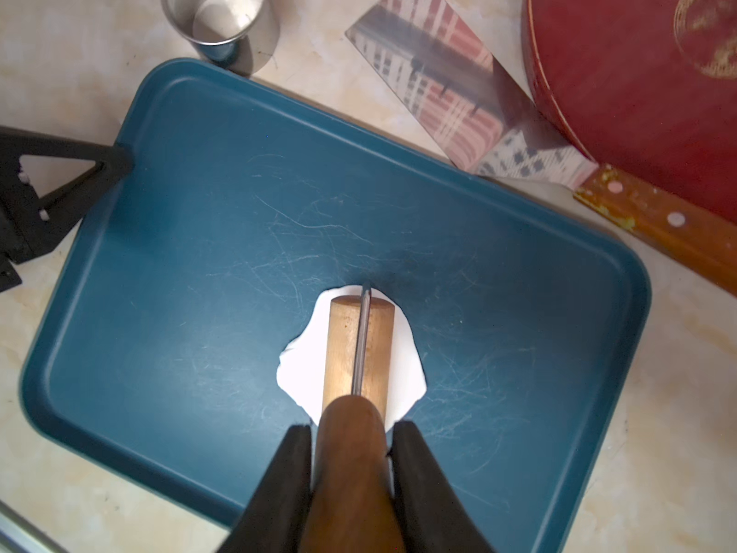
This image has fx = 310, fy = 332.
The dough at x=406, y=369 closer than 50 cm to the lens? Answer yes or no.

yes

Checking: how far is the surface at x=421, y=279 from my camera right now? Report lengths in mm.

222 mm

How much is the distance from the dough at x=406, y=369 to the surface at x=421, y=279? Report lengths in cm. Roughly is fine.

6 cm

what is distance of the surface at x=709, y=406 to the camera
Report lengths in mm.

232 mm

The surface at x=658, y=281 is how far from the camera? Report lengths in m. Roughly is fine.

0.23 m

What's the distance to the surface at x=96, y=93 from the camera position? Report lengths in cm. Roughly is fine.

22 cm

